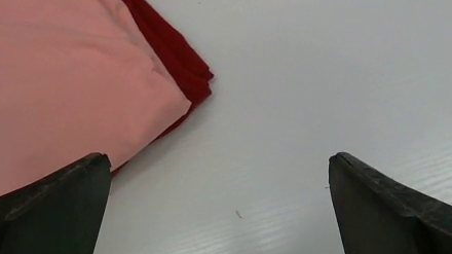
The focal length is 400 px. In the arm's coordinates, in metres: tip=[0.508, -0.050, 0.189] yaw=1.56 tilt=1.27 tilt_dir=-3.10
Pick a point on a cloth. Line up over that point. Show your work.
Cloth: pixel (26, 78)
Spot straight below the gripper: (263, 214)
Gap right in the image ~ -0.170 m
Gap up in the image ~ 0.095 m
Image right, in the arm's axes = (cos(yaw), sin(yaw)) = (cos(1.56), sin(1.56)) = (0.011, 1.000)
Image up, in the arm's axes = (-sin(yaw), cos(yaw)) = (-1.000, 0.011)
Move = gap right * image right + gap up * image up = -0.170 * (0.011, 1.000) + 0.095 * (-1.000, 0.011) = (-0.097, -0.169) m
Goal = tip + move = (0.508, -0.050) + (-0.097, -0.169) = (0.411, -0.219) m
Distance to move = sqrt((-0.097)**2 + (-0.169)**2) = 0.195 m
Lined up already (within 0.02 m)? 0.195 >= 0.02, so no
